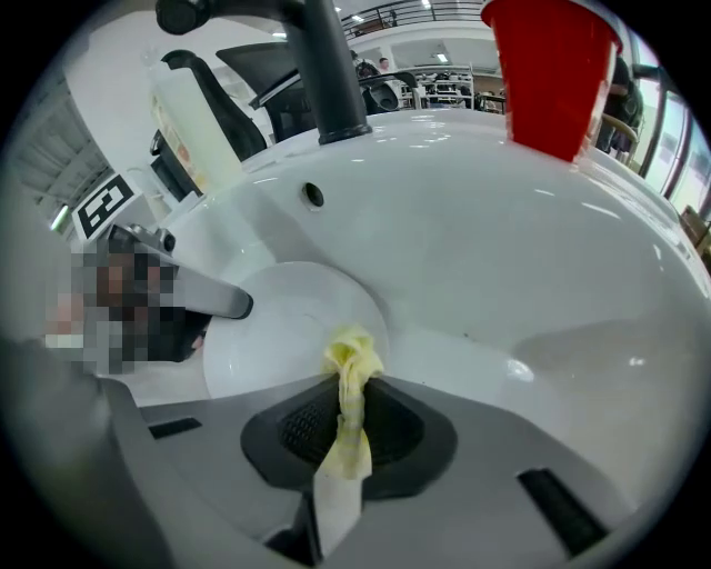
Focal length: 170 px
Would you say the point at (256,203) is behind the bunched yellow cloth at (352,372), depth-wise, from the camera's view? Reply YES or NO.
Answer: YES.
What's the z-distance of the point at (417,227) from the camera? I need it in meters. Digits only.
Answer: 0.091
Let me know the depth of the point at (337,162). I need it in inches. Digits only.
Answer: 3.5
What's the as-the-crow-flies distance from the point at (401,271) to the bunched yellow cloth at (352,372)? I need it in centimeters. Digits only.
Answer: 7.5
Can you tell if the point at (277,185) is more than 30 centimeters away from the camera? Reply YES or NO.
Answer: NO.
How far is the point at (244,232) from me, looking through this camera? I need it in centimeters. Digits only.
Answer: 19.8
